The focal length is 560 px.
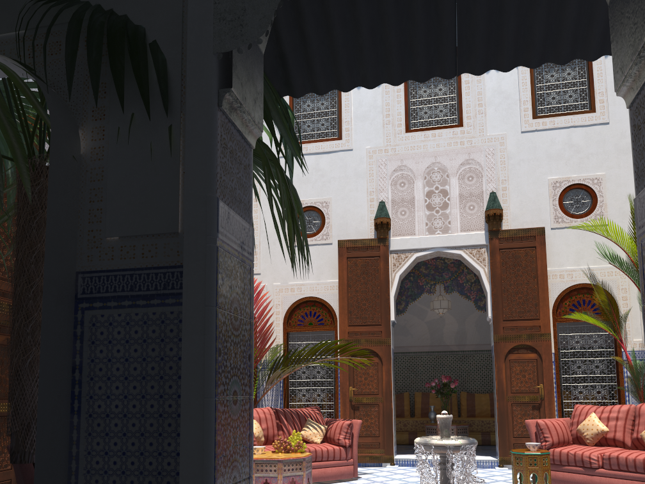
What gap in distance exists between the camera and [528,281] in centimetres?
593

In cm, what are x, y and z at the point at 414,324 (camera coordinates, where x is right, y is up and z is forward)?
(139, -125, 839)

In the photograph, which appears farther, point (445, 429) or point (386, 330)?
point (386, 330)

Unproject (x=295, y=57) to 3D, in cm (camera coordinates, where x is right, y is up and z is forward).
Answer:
(-11, 78, 255)

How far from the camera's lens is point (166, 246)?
5.90 ft

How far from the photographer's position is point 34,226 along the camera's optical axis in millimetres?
2318

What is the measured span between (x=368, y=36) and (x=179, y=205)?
44.8 inches

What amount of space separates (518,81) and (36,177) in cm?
556

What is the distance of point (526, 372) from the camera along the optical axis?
5693 millimetres

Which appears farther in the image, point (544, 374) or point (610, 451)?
point (544, 374)

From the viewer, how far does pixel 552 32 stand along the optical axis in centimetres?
238

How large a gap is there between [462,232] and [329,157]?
1.79m

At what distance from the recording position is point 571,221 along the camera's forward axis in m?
6.06

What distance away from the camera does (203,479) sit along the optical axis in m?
1.30

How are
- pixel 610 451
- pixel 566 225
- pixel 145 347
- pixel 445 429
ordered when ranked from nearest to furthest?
pixel 145 347
pixel 445 429
pixel 610 451
pixel 566 225

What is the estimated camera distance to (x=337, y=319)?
6.32 m

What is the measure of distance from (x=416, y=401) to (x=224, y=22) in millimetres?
7104

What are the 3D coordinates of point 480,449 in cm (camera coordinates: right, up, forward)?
(198, -257, 671)

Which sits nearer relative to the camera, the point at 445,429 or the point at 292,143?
the point at 292,143

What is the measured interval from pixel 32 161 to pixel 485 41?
1.93 m

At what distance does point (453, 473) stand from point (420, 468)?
258mm

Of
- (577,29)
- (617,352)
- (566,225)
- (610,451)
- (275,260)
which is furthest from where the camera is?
(275,260)

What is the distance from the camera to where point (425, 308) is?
332 inches
